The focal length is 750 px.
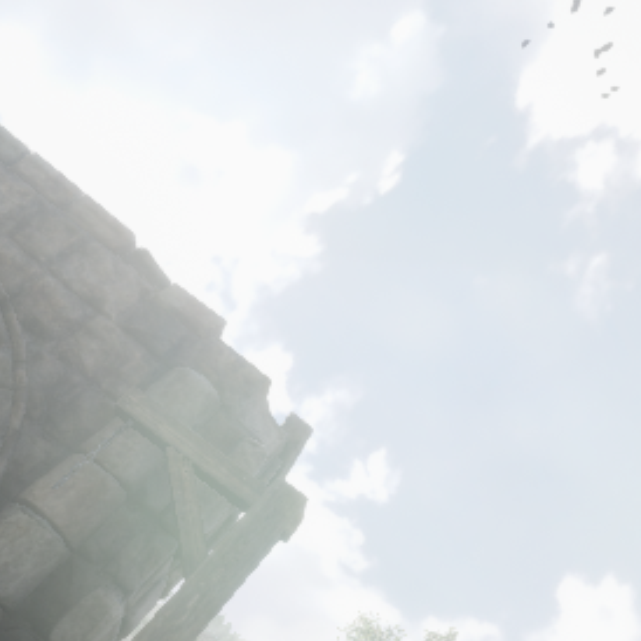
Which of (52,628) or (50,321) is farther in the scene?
(50,321)

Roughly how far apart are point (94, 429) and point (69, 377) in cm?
58

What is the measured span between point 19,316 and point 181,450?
10.4ft

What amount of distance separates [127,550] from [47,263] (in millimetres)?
3107

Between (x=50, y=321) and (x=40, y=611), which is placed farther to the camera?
(x=50, y=321)

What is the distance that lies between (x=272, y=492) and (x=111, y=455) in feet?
7.25

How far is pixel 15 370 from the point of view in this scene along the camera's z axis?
7619 mm

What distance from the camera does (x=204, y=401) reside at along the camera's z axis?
7.72 m

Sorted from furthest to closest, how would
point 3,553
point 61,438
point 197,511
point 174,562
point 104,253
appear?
1. point 104,253
2. point 174,562
3. point 61,438
4. point 3,553
5. point 197,511

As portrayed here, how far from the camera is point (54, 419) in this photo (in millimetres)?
7547

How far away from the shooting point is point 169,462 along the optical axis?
5585 millimetres

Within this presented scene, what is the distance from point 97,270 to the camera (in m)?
8.49

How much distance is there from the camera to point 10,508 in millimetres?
6817

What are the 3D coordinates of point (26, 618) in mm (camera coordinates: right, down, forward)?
(-2309, 2472, 6609)

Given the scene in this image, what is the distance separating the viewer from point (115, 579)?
6906 mm

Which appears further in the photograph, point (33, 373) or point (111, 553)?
point (33, 373)

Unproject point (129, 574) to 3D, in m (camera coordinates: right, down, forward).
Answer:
(-1.60, 2.27, 6.95)

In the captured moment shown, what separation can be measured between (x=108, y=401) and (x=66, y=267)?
156 cm

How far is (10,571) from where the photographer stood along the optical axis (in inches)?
256

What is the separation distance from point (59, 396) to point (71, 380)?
20 centimetres

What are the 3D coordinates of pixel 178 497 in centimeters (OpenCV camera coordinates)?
(-93, 125, 545)

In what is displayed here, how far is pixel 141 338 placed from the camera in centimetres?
820

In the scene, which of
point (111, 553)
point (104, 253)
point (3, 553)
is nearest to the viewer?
point (3, 553)
